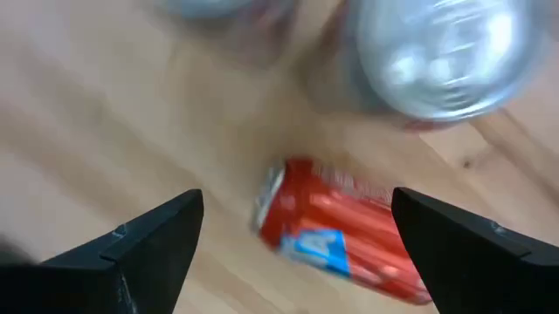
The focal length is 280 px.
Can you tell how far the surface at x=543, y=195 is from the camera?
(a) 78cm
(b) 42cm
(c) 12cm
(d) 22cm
(d)
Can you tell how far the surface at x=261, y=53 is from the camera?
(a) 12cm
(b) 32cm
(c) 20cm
(c)
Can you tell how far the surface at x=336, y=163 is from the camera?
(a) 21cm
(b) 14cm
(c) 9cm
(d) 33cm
(a)
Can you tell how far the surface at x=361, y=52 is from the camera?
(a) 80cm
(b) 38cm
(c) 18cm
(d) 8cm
(d)
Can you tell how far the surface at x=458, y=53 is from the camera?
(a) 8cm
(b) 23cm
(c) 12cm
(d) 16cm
(a)
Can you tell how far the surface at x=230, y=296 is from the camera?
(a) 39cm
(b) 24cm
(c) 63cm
(b)
